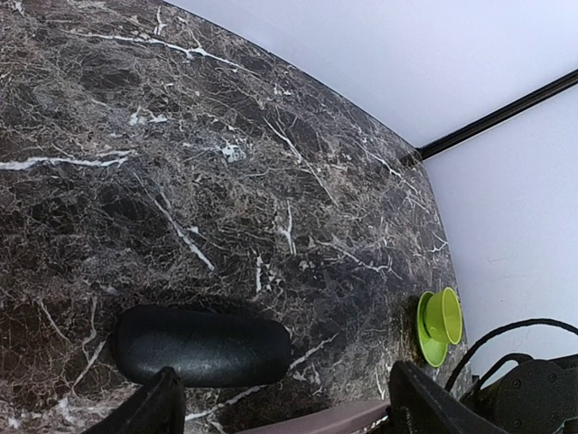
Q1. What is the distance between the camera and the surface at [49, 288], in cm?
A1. 18.0

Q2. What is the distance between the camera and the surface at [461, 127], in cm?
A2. 83.4

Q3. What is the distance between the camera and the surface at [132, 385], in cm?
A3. 19.6

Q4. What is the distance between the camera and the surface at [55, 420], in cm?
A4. 14.6

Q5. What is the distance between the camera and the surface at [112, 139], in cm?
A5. 25.5

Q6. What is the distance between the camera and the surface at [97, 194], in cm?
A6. 23.1

